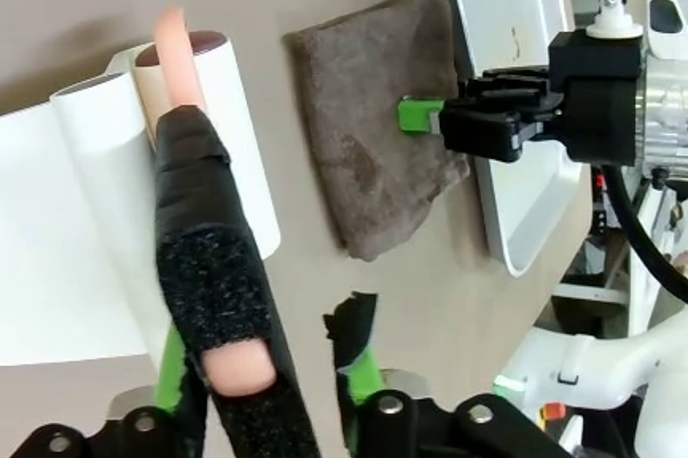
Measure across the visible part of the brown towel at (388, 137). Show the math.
Physical span ≈ 16.2 cm
Endpoints: (369, 12), (405, 240)
Apparent span = √((405 − 369)² + (240 − 12)²) = 231 px
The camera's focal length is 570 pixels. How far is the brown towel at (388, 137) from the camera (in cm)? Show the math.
Depth = focal length × physical span ÷ apparent span = 570 × 16.2 ÷ 231 = 40.0 cm
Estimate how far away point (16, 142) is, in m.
0.202
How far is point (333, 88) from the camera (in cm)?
35.6
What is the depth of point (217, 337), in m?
0.113
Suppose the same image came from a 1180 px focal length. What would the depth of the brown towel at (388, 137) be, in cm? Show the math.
Depth = focal length × physical span ÷ apparent span = 1180 × 16.2 ÷ 231 = 82.8 cm
